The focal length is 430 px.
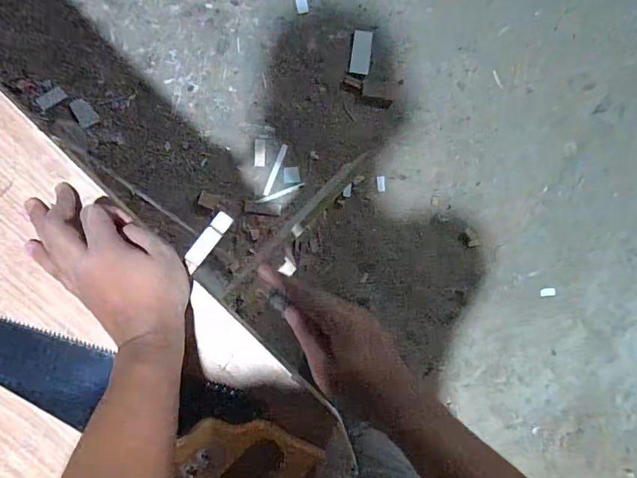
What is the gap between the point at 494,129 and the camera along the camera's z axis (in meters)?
1.192

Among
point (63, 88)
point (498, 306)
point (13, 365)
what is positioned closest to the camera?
point (13, 365)

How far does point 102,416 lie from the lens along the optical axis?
11.47 inches

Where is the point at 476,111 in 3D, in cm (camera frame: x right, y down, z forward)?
(43.2, -35.0, 117.4)

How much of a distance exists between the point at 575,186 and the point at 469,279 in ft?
1.298

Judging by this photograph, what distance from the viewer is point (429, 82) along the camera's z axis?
45.22 inches

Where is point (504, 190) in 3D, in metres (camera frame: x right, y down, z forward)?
(0.522, -0.136, 1.204)

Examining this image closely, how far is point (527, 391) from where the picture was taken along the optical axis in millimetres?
1250

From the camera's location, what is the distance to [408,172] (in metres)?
1.157

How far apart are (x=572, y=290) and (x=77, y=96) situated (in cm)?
142.0

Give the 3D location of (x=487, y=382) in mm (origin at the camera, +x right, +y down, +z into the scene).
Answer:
(484, 411, 1229)

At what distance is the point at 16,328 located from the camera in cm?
39.2

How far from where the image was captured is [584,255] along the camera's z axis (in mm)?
1211

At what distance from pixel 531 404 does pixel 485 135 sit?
0.789 metres

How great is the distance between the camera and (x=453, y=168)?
1180mm

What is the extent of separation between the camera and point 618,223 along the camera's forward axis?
122.3 cm

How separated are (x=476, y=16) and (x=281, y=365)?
3.691 ft

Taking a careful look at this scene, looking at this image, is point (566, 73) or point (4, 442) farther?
point (566, 73)

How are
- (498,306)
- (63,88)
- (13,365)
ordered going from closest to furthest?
(13,365), (63,88), (498,306)

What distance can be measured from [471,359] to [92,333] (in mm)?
1067

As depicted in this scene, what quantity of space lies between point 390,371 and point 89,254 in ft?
3.262

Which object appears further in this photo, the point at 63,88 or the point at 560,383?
the point at 560,383

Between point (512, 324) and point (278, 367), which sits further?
point (512, 324)
